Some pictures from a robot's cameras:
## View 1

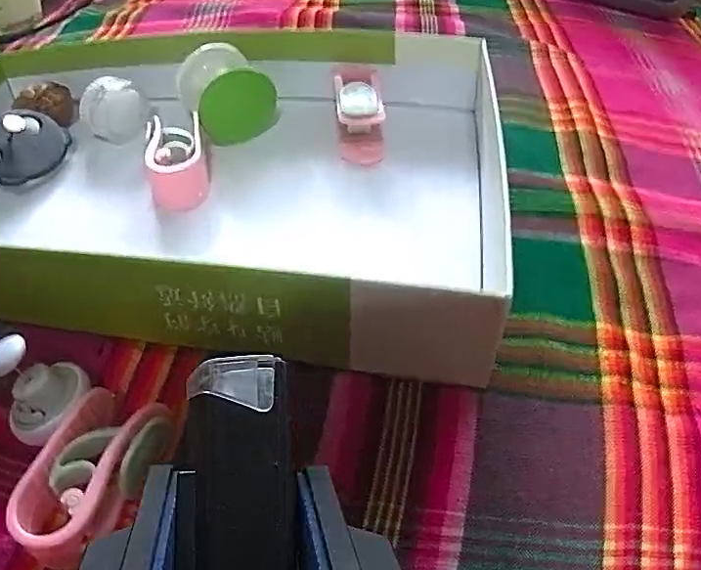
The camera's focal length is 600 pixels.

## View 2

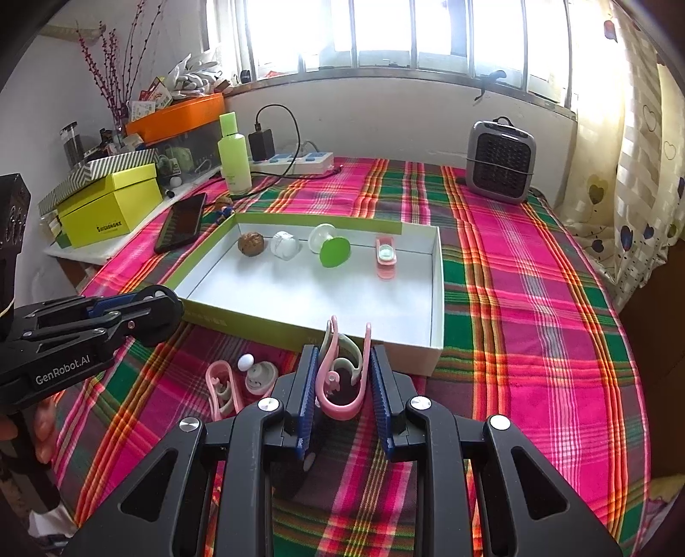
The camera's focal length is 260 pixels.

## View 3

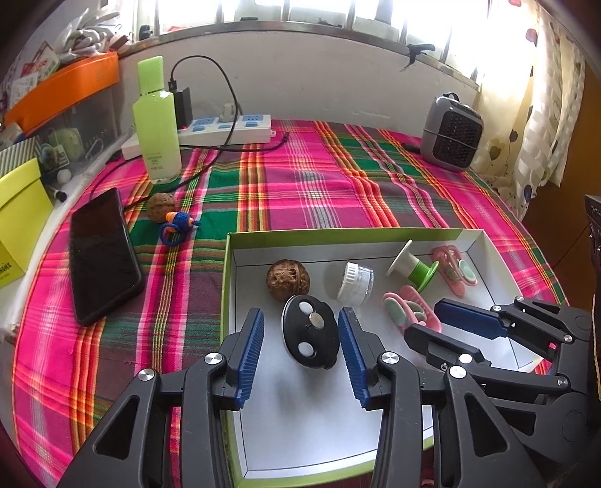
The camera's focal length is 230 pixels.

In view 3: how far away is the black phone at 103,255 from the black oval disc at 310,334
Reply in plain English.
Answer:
In the real scene, the black oval disc at 310,334 and the black phone at 103,255 are separated by 18.8 cm, point to point.
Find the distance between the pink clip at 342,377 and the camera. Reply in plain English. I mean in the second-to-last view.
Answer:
The pink clip at 342,377 is at a depth of 11.2 cm.
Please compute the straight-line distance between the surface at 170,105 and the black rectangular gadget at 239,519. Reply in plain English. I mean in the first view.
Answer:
The Euclidean distance from the surface at 170,105 to the black rectangular gadget at 239,519 measures 22.2 cm.
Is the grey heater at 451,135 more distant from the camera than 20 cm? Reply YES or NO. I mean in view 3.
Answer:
YES
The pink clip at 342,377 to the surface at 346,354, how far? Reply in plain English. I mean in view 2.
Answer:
distance from the pink clip at 342,377 to the surface at 346,354 is roughly 1.2 cm
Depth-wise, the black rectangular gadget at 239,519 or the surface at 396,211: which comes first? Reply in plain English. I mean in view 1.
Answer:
The black rectangular gadget at 239,519 and the surface at 396,211 differ in depth, and the closer of them is the black rectangular gadget at 239,519.
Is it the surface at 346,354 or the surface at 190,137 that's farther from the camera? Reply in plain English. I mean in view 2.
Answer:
Measured from the camera, the farther of the surface at 346,354 and the surface at 190,137 is the surface at 190,137.
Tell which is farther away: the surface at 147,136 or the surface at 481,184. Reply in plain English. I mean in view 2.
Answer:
Of the surface at 147,136 and the surface at 481,184, the more distant from the viewpoint is the surface at 147,136.
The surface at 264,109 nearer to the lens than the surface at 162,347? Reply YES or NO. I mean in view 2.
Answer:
NO
